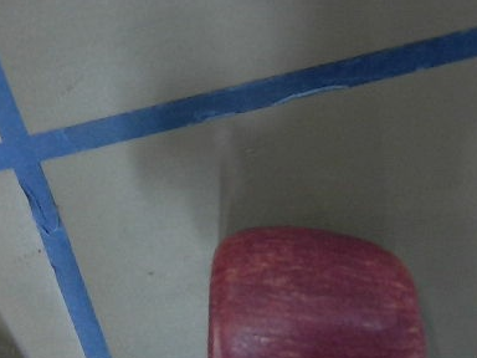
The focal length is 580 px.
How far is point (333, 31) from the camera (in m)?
0.195
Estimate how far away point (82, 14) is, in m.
0.193
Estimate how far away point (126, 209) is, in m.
0.214
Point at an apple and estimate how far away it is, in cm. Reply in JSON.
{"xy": [317, 341], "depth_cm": 16.0}
